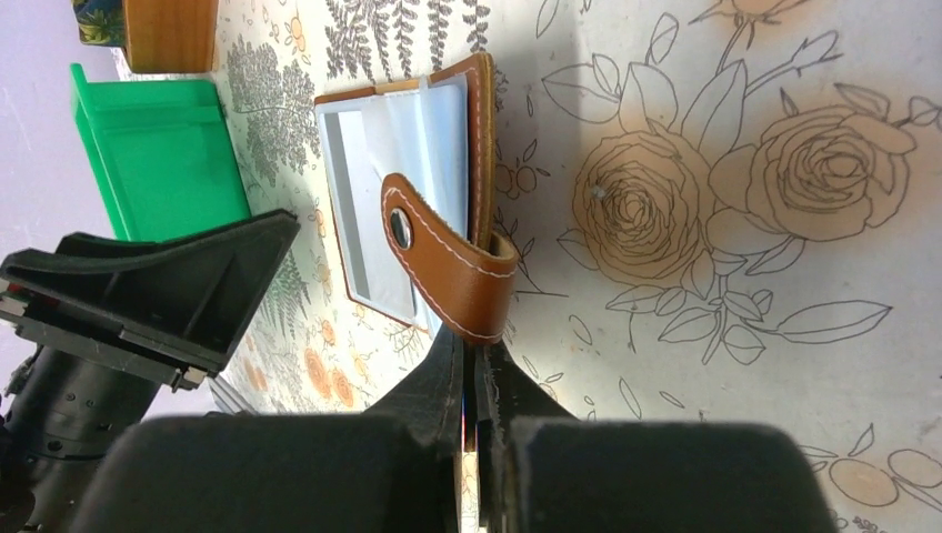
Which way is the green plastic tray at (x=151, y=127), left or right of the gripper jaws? Left.
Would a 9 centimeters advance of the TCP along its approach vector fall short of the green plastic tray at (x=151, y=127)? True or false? True.
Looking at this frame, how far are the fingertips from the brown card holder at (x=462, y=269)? 0.049 meters.
